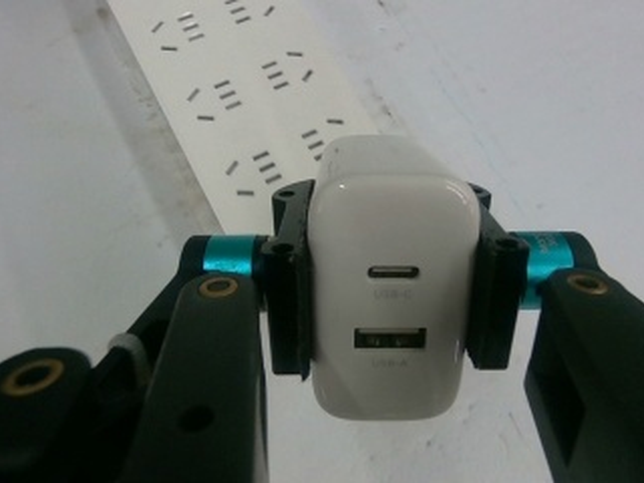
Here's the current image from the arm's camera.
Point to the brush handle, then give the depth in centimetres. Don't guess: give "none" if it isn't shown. none
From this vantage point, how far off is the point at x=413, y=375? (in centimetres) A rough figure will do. Roughly 9 cm.
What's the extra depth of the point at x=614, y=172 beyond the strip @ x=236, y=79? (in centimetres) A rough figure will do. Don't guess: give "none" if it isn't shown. Around 3 cm, I think.
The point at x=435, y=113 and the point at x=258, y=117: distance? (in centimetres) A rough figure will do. Roughly 10 cm.
